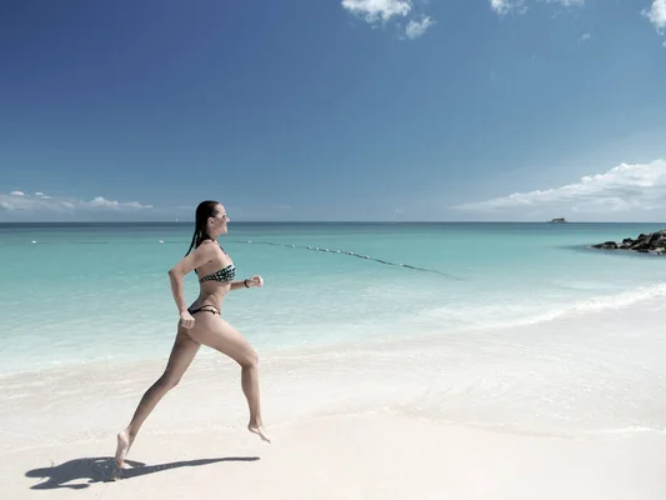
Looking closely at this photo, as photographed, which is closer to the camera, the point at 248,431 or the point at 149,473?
the point at 149,473

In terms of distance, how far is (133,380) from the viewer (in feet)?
18.2

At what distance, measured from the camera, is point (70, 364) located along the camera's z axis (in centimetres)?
639

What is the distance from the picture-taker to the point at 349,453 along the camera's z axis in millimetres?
3629

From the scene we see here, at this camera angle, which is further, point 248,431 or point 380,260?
point 380,260

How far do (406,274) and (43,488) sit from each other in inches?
667

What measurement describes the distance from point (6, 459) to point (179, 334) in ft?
6.13

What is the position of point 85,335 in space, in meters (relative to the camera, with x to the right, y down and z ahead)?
(-4.61, 1.60, 7.97)

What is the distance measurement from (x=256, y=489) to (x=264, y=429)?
1.84 ft

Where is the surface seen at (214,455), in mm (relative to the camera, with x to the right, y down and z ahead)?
(-988, 1713, 3586)

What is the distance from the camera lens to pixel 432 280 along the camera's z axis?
1670 centimetres

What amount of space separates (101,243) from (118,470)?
159 feet

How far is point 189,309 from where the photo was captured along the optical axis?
10.7ft

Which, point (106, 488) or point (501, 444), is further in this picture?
point (501, 444)

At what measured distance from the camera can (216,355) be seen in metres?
6.55

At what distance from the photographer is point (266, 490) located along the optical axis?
3.11 metres

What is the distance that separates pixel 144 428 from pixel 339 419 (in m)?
1.87

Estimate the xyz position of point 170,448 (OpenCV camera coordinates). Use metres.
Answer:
(-1.40, 1.70, 3.69)

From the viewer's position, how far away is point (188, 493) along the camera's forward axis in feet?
10.1

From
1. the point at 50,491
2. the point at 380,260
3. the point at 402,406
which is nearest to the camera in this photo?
the point at 50,491

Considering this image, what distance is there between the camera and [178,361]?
3.25 m

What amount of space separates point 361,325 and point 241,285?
19.1ft

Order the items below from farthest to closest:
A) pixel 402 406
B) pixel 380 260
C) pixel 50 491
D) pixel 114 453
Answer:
pixel 380 260
pixel 402 406
pixel 114 453
pixel 50 491
